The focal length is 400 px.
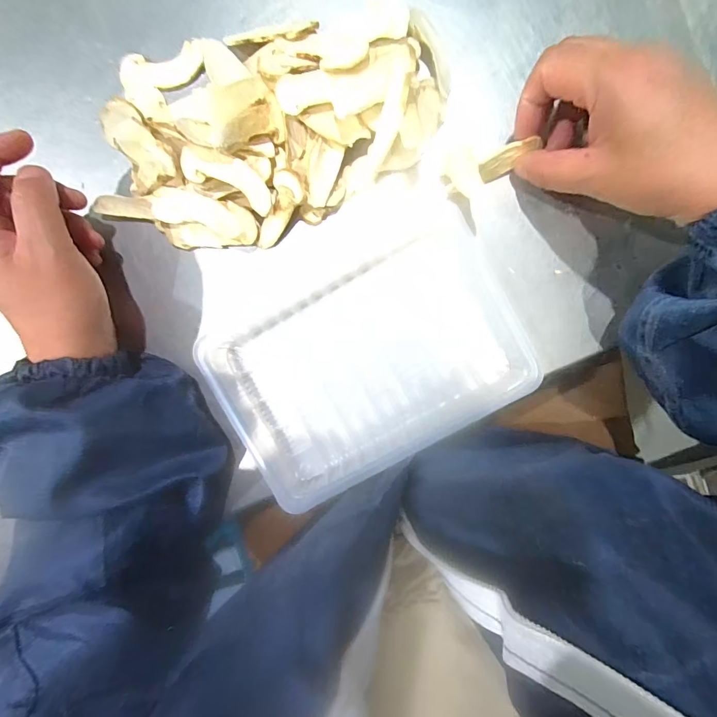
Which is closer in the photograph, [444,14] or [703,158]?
[703,158]

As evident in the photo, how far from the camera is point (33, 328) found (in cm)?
24.5

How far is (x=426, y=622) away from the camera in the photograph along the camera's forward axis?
0.571 feet

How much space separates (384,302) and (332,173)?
0.096 meters

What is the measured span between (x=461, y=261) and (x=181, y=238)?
0.683 feet

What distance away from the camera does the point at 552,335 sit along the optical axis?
11.56 inches

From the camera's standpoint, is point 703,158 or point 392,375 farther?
point 392,375

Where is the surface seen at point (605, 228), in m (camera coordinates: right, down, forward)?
(0.172, -0.090, 0.280)

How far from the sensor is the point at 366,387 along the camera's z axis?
11.91 inches

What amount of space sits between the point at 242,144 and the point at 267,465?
221mm

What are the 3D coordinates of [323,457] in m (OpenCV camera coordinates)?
(-0.027, 0.076, 0.311)

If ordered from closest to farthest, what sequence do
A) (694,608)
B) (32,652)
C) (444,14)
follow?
(694,608) < (32,652) < (444,14)

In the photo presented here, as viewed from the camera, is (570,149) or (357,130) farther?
(357,130)

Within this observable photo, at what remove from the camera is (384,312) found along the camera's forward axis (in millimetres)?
299

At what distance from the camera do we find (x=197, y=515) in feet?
0.972

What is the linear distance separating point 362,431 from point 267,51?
0.887 feet

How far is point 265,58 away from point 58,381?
244 millimetres

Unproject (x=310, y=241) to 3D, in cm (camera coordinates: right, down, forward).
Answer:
(-3.6, -8.9, 30.5)

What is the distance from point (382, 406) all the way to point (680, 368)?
196mm

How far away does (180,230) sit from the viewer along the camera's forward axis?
0.974 ft

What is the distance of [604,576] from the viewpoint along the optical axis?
6.30 inches

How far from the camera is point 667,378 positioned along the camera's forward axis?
0.265 meters

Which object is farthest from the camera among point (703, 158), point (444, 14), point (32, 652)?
point (444, 14)
